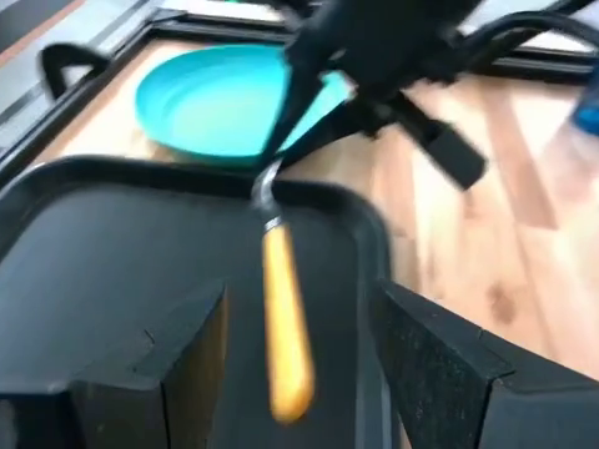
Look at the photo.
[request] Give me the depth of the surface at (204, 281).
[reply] 33.0 centimeters
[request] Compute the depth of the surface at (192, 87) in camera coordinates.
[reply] 52.7 centimeters
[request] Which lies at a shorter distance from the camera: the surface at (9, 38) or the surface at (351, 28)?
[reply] The surface at (351, 28)
